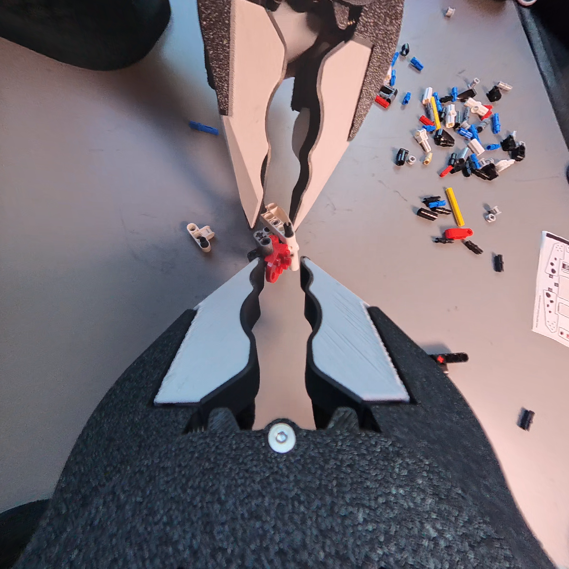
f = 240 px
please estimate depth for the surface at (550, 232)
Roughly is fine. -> 24 cm
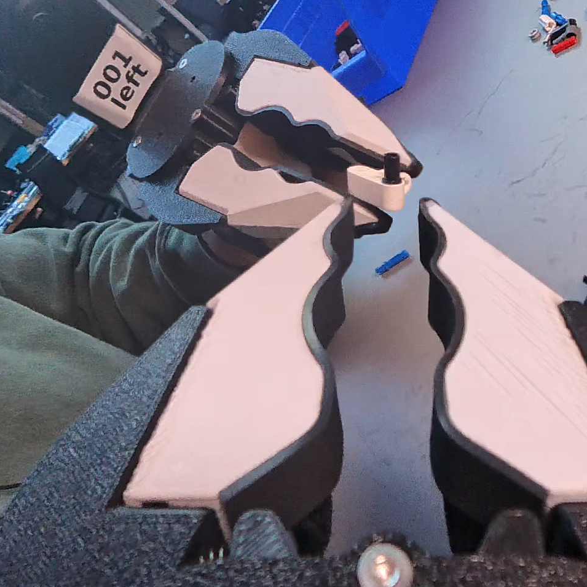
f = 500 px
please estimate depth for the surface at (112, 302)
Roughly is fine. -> 42 cm
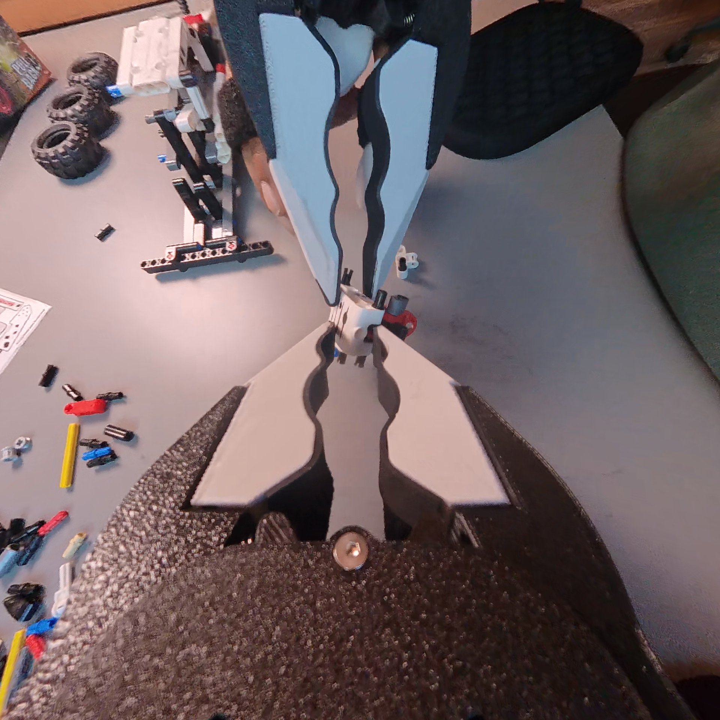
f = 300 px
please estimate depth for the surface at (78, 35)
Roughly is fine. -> 40 cm
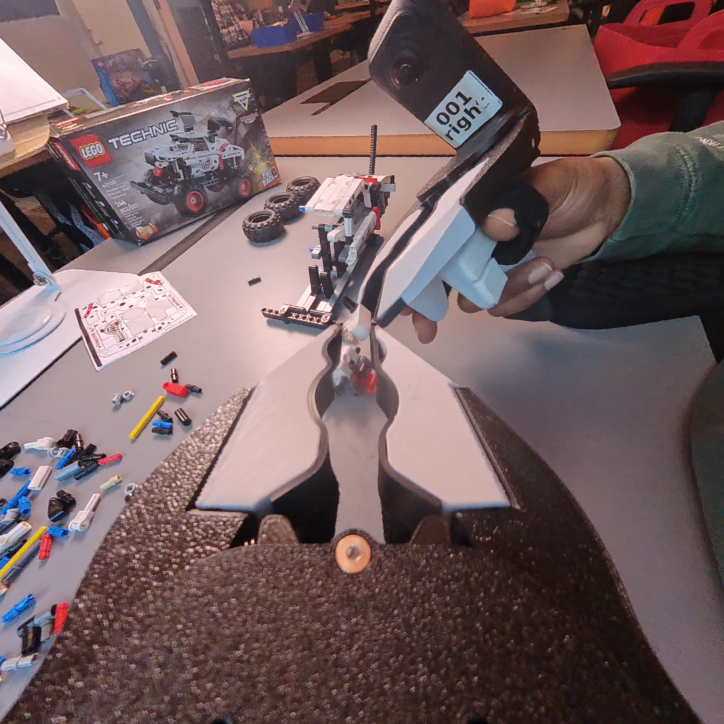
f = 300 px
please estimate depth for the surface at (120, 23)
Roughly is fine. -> 275 cm
